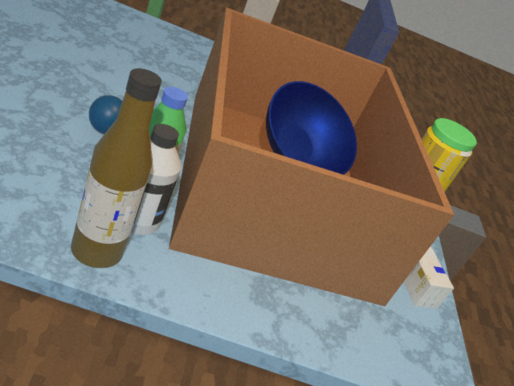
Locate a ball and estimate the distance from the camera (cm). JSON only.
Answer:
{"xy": [104, 112], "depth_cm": 79.9}

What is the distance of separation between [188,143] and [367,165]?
29.4cm

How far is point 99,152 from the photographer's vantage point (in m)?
0.564

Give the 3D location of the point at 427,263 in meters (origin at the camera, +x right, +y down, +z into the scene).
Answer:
(0.239, 0.098, 0.803)

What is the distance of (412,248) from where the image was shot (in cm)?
70.6

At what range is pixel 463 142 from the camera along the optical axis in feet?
3.003

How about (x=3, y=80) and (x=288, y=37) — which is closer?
(x=3, y=80)

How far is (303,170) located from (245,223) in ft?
0.327

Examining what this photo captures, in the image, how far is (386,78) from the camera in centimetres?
96.5

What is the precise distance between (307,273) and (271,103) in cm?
24.4

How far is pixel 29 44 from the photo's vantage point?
0.952 m

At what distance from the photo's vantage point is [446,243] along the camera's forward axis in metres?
2.110

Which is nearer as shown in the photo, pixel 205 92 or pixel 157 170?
pixel 157 170

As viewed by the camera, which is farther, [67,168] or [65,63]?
[65,63]

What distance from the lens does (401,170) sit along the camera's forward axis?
2.673ft

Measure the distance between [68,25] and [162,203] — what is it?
0.540m

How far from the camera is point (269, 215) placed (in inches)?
26.50

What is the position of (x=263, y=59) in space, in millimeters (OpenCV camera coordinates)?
(10, -225, 971)
